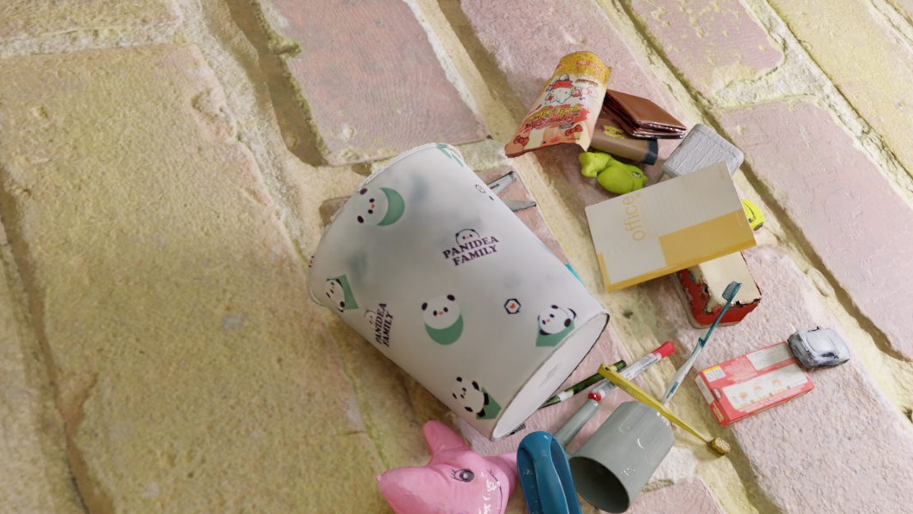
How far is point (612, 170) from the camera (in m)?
1.148
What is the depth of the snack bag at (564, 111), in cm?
117.2
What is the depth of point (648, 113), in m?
1.203
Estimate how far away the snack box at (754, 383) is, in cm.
103.6
